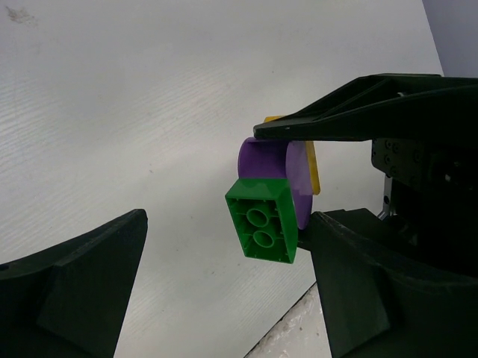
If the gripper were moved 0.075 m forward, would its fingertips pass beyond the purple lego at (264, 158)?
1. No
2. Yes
2
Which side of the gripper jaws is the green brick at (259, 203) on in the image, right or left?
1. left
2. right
2
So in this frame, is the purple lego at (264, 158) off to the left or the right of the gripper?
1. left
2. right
2
